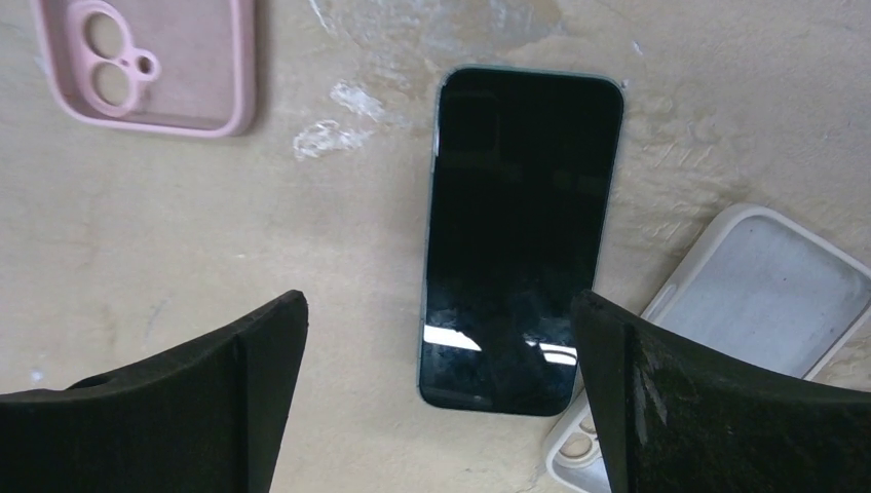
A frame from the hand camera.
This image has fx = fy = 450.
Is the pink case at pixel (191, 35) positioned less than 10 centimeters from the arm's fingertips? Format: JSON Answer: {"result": false}
